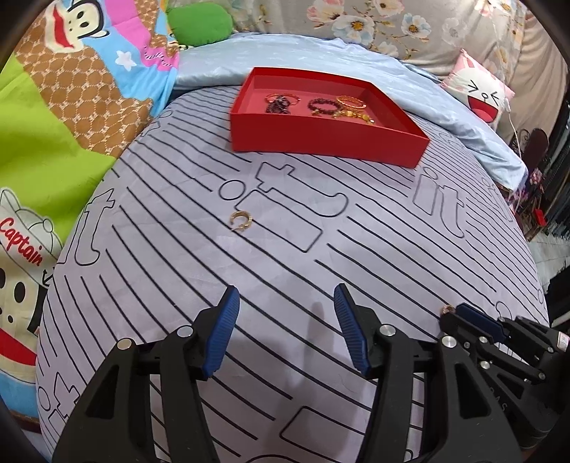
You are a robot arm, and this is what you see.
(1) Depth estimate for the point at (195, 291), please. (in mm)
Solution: 142 mm
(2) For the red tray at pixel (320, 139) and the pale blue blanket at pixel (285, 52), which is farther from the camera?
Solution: The pale blue blanket
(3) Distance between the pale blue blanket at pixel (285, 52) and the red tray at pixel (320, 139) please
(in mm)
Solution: 522 mm
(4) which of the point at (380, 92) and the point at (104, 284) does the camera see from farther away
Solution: The point at (380, 92)
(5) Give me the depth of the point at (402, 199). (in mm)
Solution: 211 mm
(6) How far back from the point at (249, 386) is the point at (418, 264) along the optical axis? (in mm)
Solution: 60 mm
